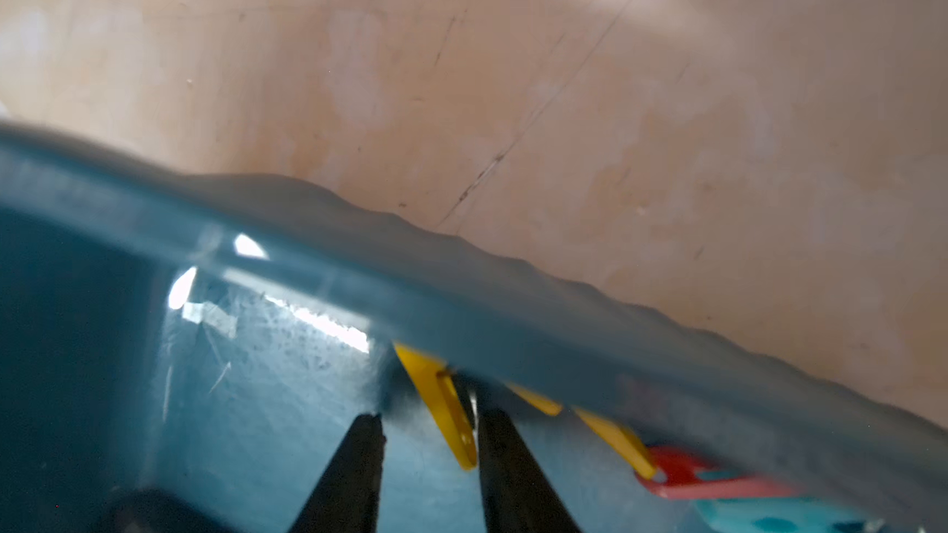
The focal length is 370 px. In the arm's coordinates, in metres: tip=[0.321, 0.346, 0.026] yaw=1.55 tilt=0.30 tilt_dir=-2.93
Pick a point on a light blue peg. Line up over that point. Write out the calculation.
Light blue peg: at (773, 524)
Where the gripper would land: (428, 419)
Gap right in the picture ≈ 0.085 m
Gap up in the picture ≈ -0.014 m
Picture right, in the arm's axes = (cos(yaw), sin(yaw)) = (cos(1.55), sin(1.55)) = (0.021, 1.000)
Picture up, in the arm's axes = (-sin(yaw), cos(yaw)) = (-1.000, 0.021)
Move = gap right × picture right + gap up × picture up = 0.085 × (0.021, 1.000) + (-0.014) × (-1.000, 0.021) = (0.016, 0.085) m
Target = tip + move = (0.321, 0.346) + (0.016, 0.085) = (0.337, 0.431) m
Distance to move = √(0.016² + 0.085²) = 0.086 m
Lined up before moving (within 0.02 m)? 0.086 ≥ 0.02, so no
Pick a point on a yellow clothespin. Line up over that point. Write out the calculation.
Yellow clothespin: at (443, 404)
Where the gripper would land: (428, 419)
Gap right in the picture ≈ 0.005 m
Gap up in the picture ≈ 0.013 m
Picture right, in the arm's axes = (cos(yaw), sin(yaw)) = (cos(1.55), sin(1.55)) = (0.021, 1.000)
Picture up, in the arm's axes = (-sin(yaw), cos(yaw)) = (-1.000, 0.021)
Move = gap right × picture right + gap up × picture up = 0.005 × (0.021, 1.000) + 0.013 × (-1.000, 0.021) = (-0.013, 0.005) m
Target = tip + move = (0.321, 0.346) + (-0.013, 0.005) = (0.308, 0.351) m
Distance to move = √((-0.013)² + 0.005²) = 0.014 m
Lined up before moving (within 0.02 m)? 0.014 < 0.02, so yes
